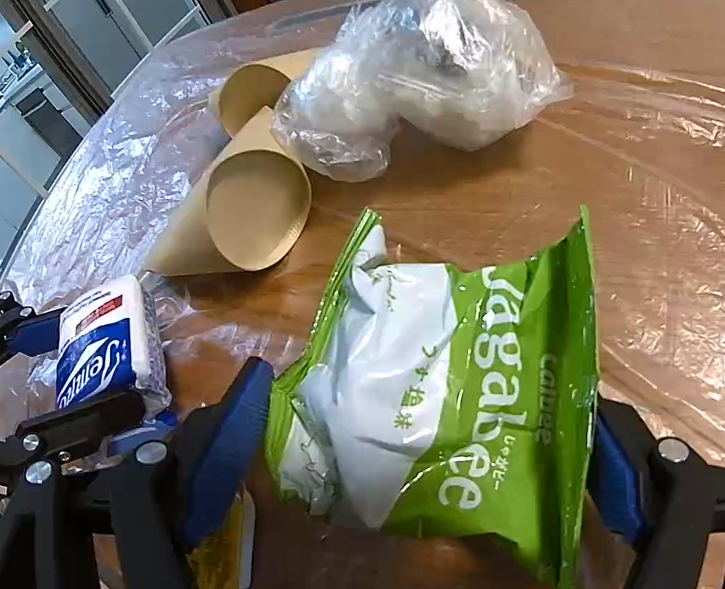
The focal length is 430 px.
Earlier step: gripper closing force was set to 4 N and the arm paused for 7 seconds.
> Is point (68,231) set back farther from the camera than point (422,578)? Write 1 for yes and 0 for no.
1
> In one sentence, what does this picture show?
Black grippers with blue pads are at a snack bag and a small tissue packet on a brown table, with cardboard tubes and crumpled clear plastic behind them.
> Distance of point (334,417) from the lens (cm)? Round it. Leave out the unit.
10
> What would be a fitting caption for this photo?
A green and white Jagabee snack bag sits between gripper fingers above a plastic-covered brown table.
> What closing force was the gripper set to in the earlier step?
The gripper closing force was set to 4 N.
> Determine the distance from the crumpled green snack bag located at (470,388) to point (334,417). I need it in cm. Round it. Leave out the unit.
3
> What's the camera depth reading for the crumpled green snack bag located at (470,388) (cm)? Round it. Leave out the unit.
10
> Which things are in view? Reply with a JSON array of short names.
["green and white snack bag", "tissue packet", "cardboard tubes", "crumpled clear plastic", "brown table with clear plastic cover", "black and blue grippers"]
